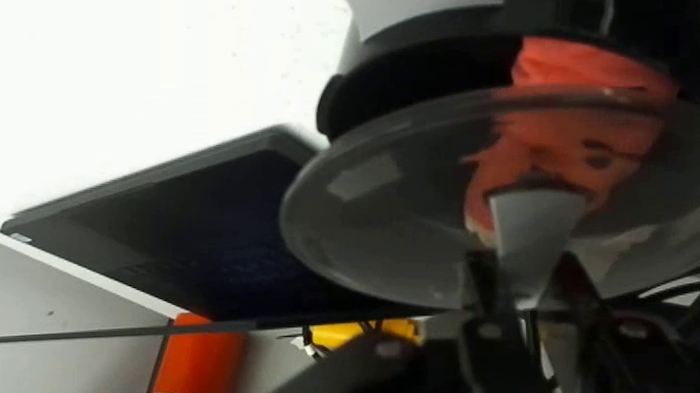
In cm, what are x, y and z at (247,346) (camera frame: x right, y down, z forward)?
(-12.2, 18.1, 87.2)

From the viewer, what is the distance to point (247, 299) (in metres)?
0.661

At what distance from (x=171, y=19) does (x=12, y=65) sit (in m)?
0.121

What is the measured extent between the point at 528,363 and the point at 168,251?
50.5 centimetres

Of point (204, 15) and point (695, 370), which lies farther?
point (204, 15)

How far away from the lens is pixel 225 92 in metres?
0.371

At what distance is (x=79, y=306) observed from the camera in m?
0.848

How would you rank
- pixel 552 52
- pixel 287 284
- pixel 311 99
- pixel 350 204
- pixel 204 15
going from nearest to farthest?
1. pixel 552 52
2. pixel 350 204
3. pixel 204 15
4. pixel 311 99
5. pixel 287 284

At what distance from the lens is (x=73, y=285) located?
2.769 ft

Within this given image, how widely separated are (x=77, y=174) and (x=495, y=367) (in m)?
0.462

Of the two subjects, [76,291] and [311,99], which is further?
[76,291]

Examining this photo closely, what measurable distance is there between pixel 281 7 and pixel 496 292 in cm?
19.3

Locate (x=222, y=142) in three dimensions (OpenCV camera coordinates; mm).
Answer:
(-74, -31, 424)

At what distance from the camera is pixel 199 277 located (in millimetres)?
635

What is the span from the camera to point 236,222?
1.631 feet

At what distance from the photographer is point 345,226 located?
16.6 cm

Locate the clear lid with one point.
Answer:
(381, 217)

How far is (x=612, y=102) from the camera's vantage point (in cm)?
12.1
